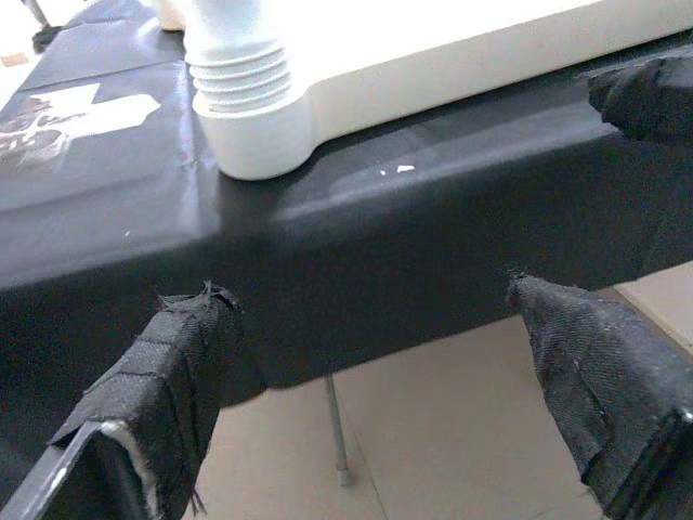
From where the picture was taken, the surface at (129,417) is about 6 cm away.
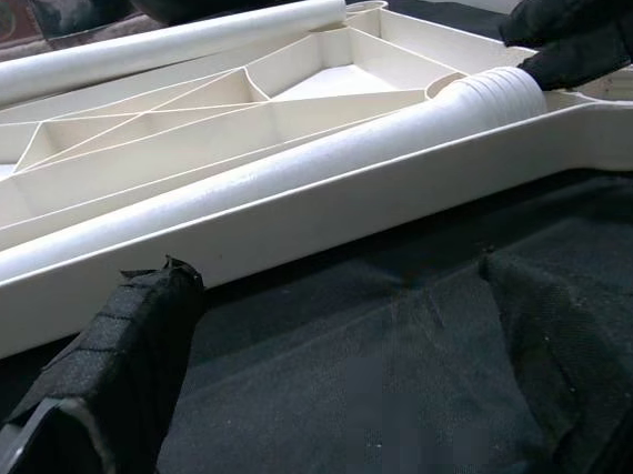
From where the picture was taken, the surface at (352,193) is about 18 cm away.
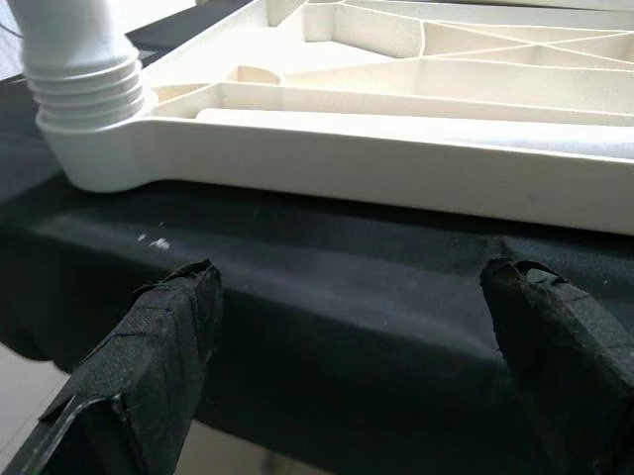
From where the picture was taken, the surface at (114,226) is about 18 cm away.
